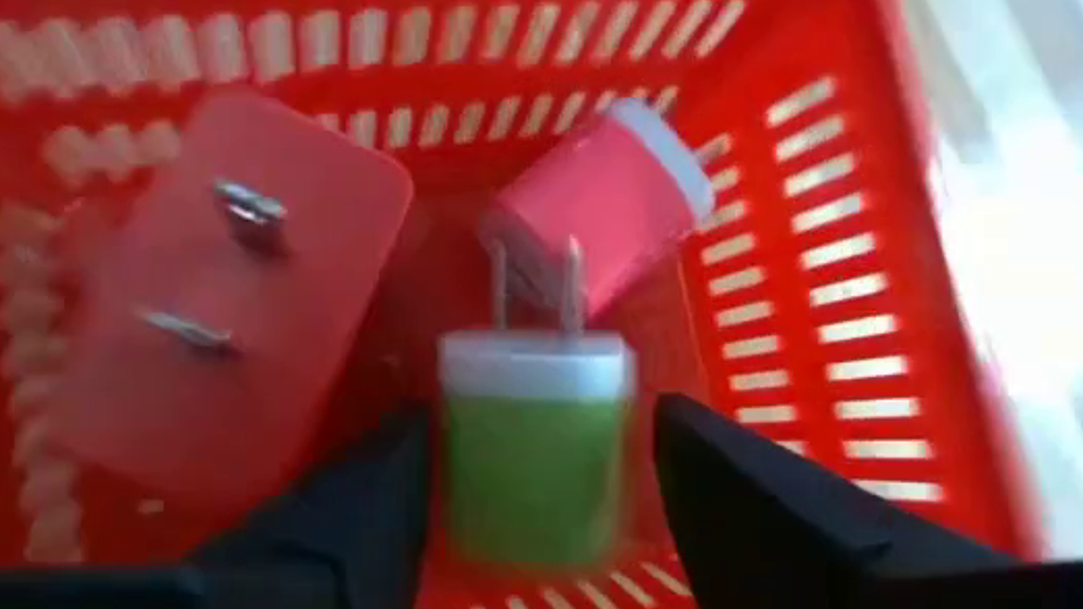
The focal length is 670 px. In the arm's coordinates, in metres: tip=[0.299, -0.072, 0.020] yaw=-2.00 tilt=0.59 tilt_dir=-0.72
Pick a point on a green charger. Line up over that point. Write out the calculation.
Green charger: pixel (535, 384)
Going straight down, the gripper lands at: (559, 419)
Error right in the image ≈ -0.007 m
Error up in the image ≈ 0.004 m
Image right, in the arm's axes = (cos(yaw), sin(yaw)) = (cos(-2.00), sin(-2.00)) = (-0.416, -0.909)
Image up, in the arm's axes = (-sin(yaw), cos(yaw)) = (0.909, -0.416)
Move = error right × image right + error up × image up = -0.007 × (-0.416, -0.909) + 0.004 × (0.909, -0.416) = (0.007, 0.005) m
New position = tip + move = (0.299, -0.072) + (0.007, 0.005) = (0.306, -0.067) m
Distance to move = √(0.007² + 0.005²) = 0.009 m
Lined up already (within 0.02 m)? 0.009 < 0.02, so yes
